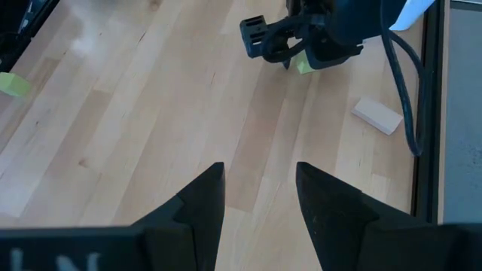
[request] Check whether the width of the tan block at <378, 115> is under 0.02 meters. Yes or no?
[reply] no
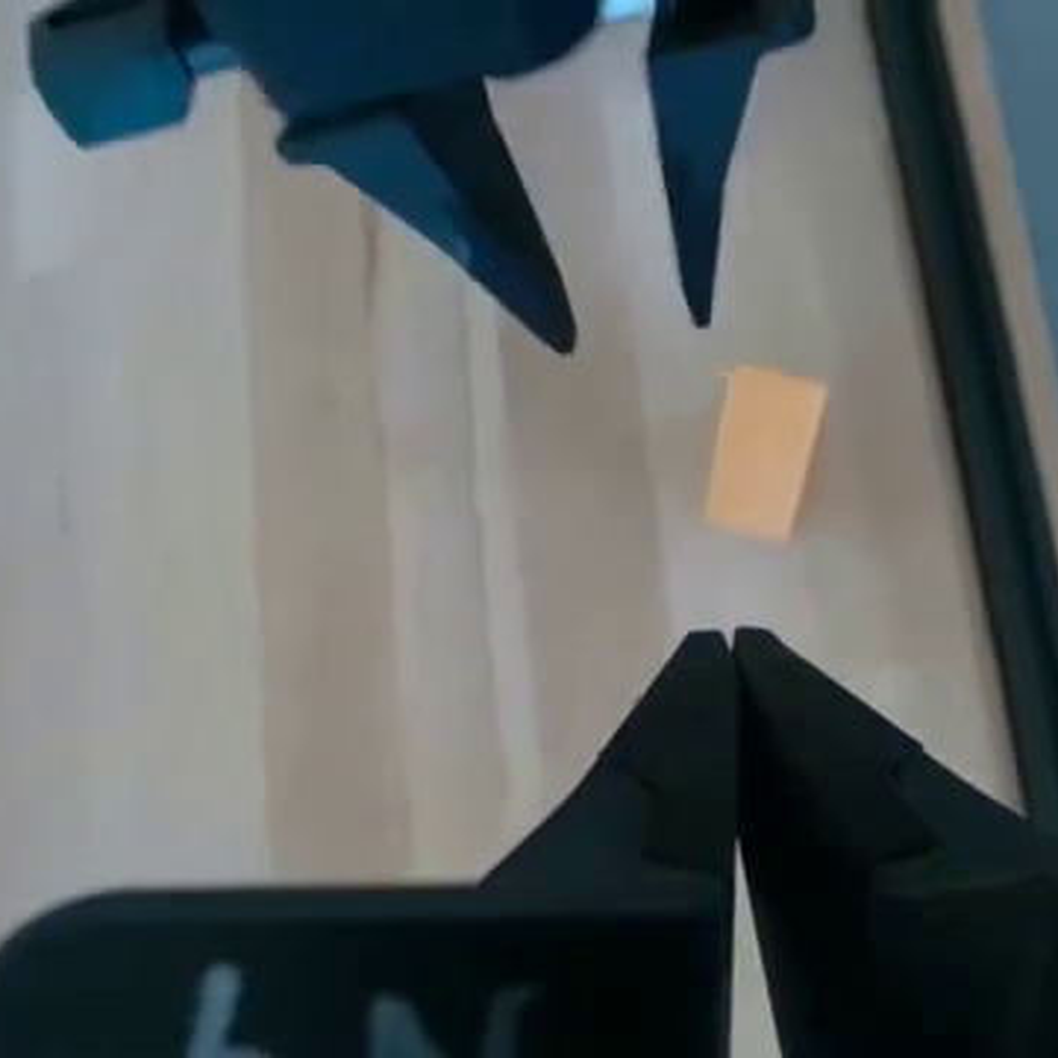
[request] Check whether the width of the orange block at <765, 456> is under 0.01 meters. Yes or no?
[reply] no
